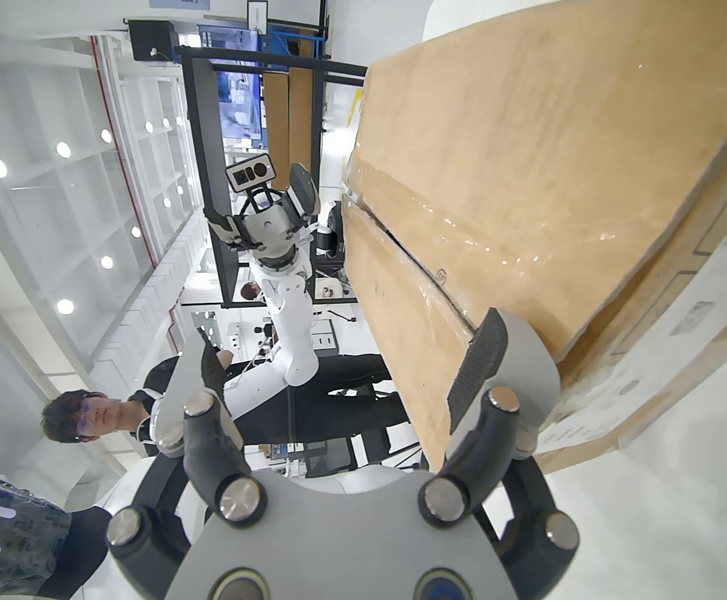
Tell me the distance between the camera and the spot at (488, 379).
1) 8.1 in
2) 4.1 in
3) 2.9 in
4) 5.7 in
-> 3
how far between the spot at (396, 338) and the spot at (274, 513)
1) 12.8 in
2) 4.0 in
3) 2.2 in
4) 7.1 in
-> 4
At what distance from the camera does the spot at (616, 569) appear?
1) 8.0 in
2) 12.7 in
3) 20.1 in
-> 1
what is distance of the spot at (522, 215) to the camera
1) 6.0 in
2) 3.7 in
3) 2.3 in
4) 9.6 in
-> 2
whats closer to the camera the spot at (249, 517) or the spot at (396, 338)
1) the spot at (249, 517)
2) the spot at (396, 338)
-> 1
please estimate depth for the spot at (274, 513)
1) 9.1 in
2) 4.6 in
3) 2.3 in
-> 3
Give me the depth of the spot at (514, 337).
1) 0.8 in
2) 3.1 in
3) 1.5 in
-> 2
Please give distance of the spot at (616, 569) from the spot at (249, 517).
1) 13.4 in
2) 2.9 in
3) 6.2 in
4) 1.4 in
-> 1
